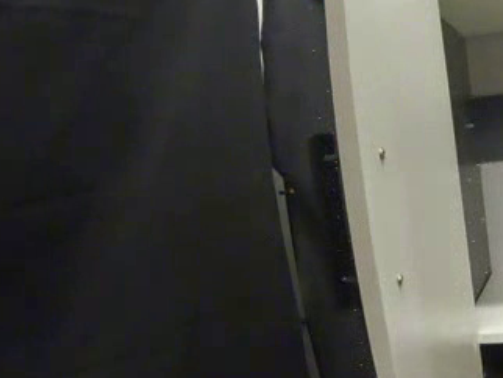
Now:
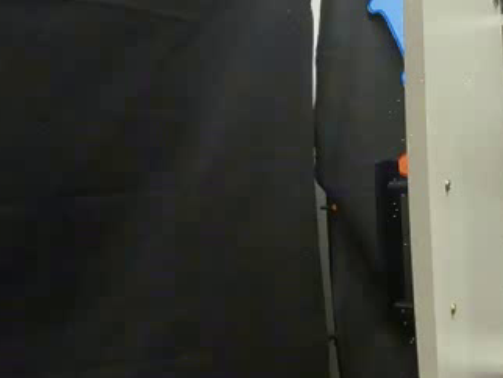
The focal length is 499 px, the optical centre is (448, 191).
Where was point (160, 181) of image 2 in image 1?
[116, 181]
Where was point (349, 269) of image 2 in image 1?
[313, 253]
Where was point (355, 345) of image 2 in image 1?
[328, 329]
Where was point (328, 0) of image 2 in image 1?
out of view
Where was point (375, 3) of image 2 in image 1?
out of view
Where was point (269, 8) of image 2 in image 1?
out of view
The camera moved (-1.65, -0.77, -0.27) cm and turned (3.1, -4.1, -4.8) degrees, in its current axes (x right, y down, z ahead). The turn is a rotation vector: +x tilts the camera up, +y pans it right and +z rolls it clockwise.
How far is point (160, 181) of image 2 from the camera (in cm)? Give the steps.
In image 1: (116, 181)
Lens distortion: too large to triangulate
Depth ≈ 87.5 cm
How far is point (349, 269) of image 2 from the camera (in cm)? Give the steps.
In image 1: (313, 253)
Lens distortion: too large to triangulate
Depth ≈ 131.9 cm
